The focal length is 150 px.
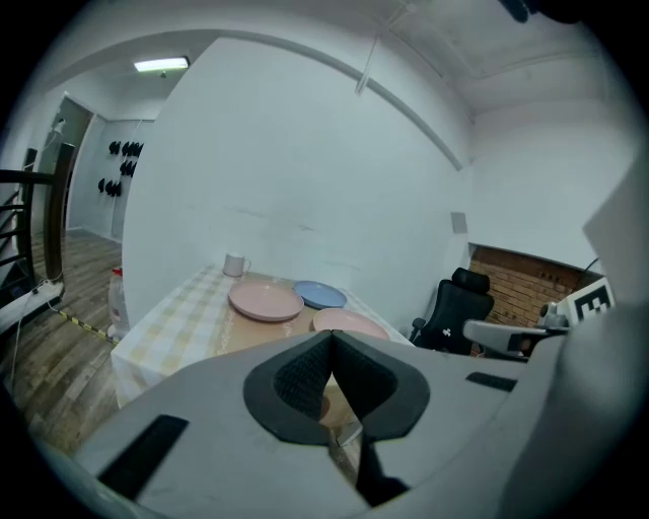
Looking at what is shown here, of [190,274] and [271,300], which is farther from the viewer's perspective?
[190,274]

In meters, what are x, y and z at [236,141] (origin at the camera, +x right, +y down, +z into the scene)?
(-0.433, -0.558, 0.563)

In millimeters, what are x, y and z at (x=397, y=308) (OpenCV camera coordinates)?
(577, 424, 1168)

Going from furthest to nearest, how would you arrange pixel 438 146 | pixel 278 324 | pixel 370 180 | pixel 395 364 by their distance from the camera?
pixel 438 146, pixel 370 180, pixel 278 324, pixel 395 364

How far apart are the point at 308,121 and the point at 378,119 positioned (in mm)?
487

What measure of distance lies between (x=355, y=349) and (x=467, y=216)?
1.713 m

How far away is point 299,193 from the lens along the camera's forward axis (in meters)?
0.728

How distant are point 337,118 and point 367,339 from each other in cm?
103.9

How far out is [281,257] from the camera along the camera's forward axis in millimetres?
765

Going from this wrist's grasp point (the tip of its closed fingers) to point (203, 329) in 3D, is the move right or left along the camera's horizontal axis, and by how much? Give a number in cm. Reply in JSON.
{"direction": "left", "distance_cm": 29.3}

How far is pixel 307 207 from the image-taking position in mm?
757

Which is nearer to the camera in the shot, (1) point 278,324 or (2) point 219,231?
(1) point 278,324

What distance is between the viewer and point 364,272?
965 millimetres

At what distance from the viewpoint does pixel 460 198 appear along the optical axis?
1.236 meters

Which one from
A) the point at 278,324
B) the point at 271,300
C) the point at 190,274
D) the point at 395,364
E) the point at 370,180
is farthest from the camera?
the point at 370,180

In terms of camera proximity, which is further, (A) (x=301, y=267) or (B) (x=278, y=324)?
(A) (x=301, y=267)

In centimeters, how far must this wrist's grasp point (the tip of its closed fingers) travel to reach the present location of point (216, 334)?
33.6

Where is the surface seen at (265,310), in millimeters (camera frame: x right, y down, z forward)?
(-195, 167, 445)

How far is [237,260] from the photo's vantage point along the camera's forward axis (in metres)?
0.590

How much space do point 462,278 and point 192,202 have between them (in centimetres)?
197.2

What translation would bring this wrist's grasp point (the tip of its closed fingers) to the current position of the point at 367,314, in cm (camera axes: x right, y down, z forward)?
(17.3, 20.4, 54.1)

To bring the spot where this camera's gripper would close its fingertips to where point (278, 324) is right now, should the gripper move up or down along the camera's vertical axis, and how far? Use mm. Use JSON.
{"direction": "down", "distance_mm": 139}

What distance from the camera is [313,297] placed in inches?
26.27

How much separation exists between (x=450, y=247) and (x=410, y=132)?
1116 millimetres

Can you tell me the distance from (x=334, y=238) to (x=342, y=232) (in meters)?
0.060

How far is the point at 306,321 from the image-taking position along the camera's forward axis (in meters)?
0.463

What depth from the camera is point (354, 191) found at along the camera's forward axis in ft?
2.704
